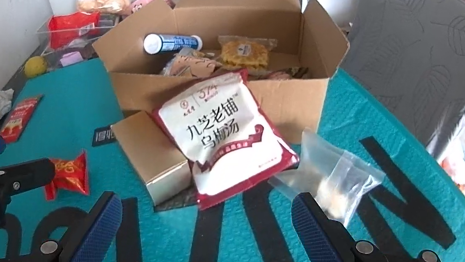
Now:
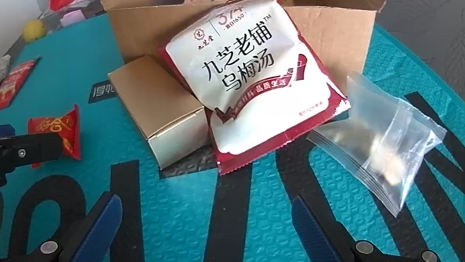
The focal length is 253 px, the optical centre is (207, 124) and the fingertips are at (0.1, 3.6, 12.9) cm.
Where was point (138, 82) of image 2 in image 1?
[135, 135]
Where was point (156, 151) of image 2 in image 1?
[151, 191]
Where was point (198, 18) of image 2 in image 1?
[184, 89]
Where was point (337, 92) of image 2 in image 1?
[288, 150]
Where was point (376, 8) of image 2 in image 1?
[330, 76]
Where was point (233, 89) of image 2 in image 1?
[209, 147]
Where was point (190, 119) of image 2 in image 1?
[177, 169]
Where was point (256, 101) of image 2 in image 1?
[225, 157]
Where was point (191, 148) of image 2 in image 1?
[178, 189]
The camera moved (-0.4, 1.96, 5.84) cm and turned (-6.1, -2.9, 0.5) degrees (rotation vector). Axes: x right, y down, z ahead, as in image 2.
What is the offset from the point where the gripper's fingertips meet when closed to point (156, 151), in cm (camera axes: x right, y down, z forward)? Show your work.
In image 1: (151, 191)
Lens distortion: too large to triangulate
Depth by eye ≈ 16.6 cm
Right of the camera = (x − centre x) × depth / focal length = (156 − 207) × 16.6 / 253 = -3.3 cm
Down from the camera = (y − centre y) × depth / focal length = (151 − 124) × 16.6 / 253 = 1.8 cm
From the fingertips = (right, down, depth) − fingertips = (-3.3, 1.8, 16.6) − (0.1, 3.6, 12.9) = (-3.4, -1.8, 3.7) cm
Between the fingers? no
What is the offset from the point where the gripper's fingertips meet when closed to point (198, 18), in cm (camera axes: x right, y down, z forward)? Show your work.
In image 1: (184, 89)
Lens distortion: too large to triangulate
Depth by eye ≈ 18.5 cm
Right of the camera ≈ -0.7 cm
Down from the camera ≈ -8.2 cm
From the fingertips = (right, down, depth) − fingertips = (-0.7, -8.2, 18.5) − (0.1, 3.6, 12.9) = (-0.8, -11.8, 5.6) cm
Between the fingers? no
